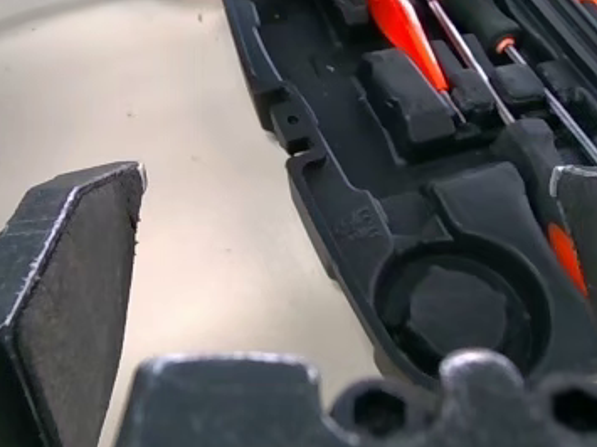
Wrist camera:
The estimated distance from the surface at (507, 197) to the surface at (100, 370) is 18.6 centimetres.
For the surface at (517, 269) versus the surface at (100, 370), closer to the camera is the surface at (100, 370).
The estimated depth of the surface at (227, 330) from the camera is 22.4 centimetres.
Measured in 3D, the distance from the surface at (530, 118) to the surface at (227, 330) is 14.2 centimetres.
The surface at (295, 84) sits 27.7 centimetres from the camera.
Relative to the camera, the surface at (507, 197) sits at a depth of 23.6 centimetres.
